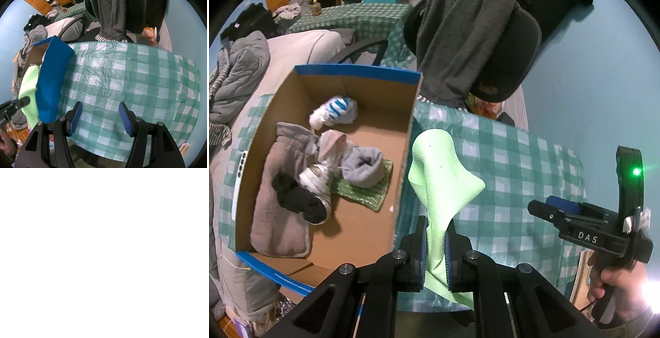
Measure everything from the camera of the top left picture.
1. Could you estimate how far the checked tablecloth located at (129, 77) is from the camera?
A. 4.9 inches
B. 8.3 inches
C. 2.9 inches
B. 8.3 inches
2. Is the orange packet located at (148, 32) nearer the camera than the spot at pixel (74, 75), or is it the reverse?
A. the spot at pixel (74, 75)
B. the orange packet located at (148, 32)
A. the spot at pixel (74, 75)
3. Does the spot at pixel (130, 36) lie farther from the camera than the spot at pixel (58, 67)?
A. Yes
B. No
A. Yes
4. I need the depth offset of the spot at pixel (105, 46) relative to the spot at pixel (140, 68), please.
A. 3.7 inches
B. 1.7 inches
B. 1.7 inches
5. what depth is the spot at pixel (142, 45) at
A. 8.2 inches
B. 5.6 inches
A. 8.2 inches
